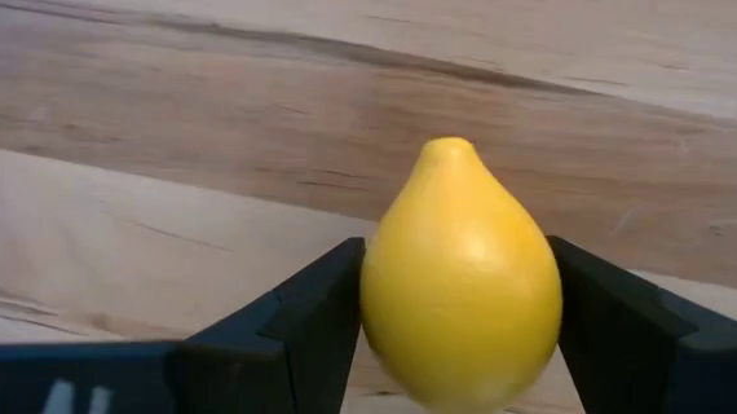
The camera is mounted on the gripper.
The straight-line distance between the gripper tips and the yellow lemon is 1.3in.
